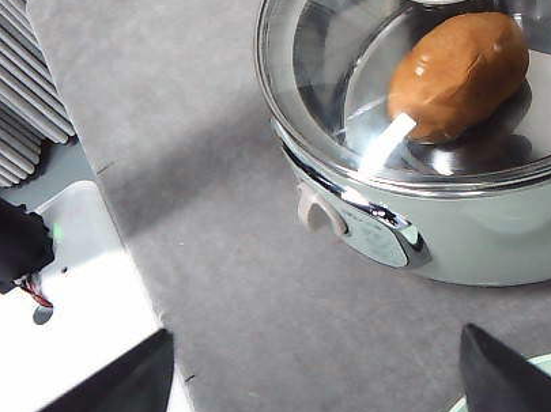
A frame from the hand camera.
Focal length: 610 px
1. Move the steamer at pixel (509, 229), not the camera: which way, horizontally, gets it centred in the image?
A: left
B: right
A
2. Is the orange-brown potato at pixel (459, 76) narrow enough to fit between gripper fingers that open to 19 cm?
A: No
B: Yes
B
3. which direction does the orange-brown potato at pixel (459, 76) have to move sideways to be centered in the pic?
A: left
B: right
A
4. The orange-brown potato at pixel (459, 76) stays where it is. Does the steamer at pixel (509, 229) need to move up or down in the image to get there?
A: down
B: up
B
